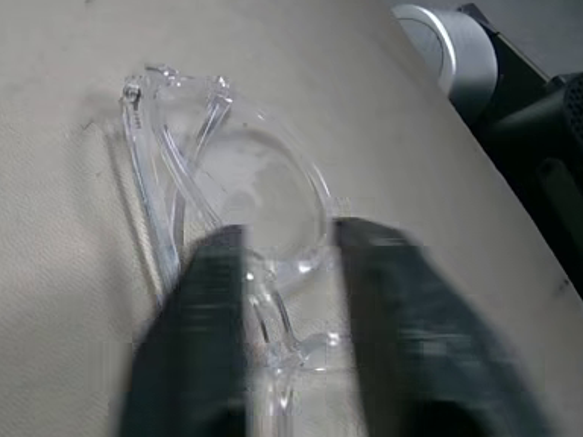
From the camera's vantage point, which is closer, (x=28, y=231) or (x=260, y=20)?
(x=28, y=231)

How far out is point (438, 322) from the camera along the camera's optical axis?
0.070 meters

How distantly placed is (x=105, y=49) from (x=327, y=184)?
0.059 meters

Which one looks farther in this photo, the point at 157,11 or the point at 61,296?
the point at 157,11

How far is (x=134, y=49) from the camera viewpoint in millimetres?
134

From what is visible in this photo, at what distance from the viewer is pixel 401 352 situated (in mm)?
68

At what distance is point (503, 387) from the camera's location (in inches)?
2.52

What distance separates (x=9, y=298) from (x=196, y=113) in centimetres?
5.5

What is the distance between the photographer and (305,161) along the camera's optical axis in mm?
136

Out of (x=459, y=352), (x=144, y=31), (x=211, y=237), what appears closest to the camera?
(x=459, y=352)

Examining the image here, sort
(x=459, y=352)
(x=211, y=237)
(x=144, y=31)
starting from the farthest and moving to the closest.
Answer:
(x=144, y=31)
(x=211, y=237)
(x=459, y=352)

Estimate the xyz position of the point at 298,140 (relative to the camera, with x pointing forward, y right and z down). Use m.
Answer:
(0.137, 0.001, -0.018)

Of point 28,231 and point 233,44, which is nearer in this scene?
point 28,231

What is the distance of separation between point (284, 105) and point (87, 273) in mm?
59

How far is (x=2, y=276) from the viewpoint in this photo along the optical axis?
0.359 ft

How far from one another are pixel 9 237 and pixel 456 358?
87mm

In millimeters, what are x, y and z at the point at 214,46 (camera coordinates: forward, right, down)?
(140, -18, -41)

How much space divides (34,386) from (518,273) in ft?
0.356

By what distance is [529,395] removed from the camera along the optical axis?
6.5 centimetres

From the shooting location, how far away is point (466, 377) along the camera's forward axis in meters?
0.065

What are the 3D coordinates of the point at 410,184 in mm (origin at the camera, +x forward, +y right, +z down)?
(145, 28, -8)

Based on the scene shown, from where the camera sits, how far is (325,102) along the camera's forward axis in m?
0.145
